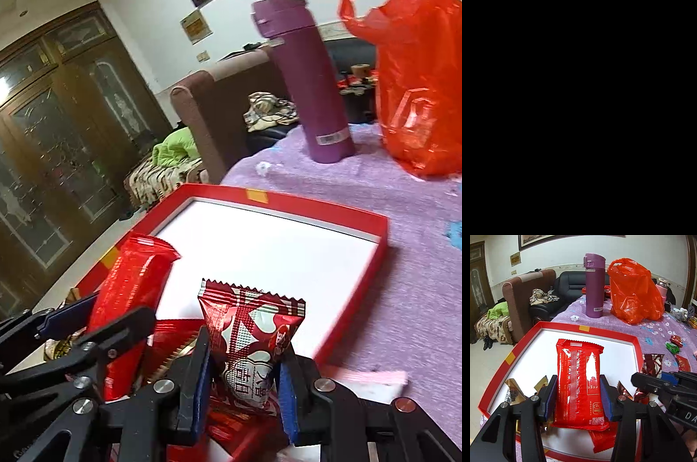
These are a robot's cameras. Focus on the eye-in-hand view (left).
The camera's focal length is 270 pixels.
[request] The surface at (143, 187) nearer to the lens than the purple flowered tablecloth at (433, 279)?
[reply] nope
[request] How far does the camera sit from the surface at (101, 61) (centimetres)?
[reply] About 247 cm.
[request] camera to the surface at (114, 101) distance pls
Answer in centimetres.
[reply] It's 272 cm away.
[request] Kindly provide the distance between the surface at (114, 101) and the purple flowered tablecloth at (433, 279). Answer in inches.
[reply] They're about 133 in apart.
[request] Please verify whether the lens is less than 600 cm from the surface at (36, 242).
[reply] yep
